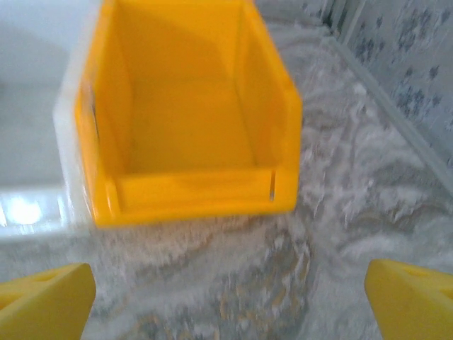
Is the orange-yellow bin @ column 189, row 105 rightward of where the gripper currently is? no
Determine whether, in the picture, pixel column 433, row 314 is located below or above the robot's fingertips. Pixel column 433, row 314 appears below the robot's fingertips in the picture.
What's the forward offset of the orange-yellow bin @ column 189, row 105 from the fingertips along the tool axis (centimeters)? 19.1 centimeters ahead.
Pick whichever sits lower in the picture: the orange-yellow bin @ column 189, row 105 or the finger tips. The finger tips are lower in the picture.
